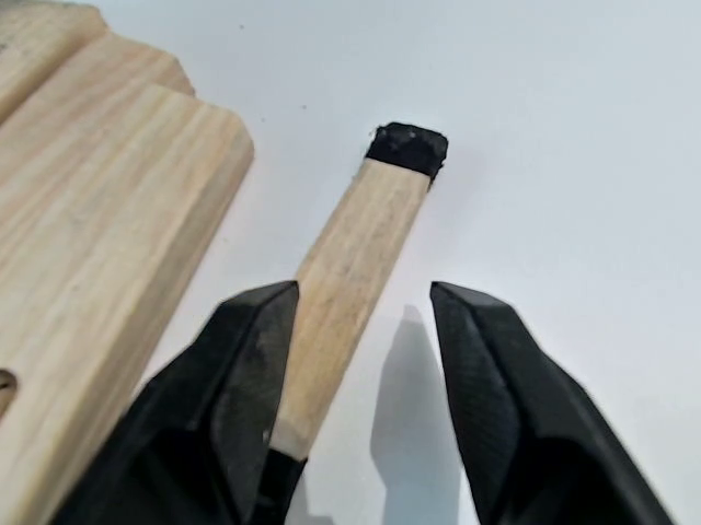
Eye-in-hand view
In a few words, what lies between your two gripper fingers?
a wooden stick with black ends
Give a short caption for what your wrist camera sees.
Gripper over a black-tipped wooden stick
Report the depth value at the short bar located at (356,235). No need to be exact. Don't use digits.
eleven centimetres
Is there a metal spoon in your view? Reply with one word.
No
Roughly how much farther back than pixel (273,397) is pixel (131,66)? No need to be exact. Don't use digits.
four centimetres
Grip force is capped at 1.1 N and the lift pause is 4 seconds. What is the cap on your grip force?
1.1 N
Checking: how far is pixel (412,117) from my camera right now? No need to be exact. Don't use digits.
fourteen centimetres
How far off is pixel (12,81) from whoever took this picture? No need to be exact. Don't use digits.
eleven centimetres
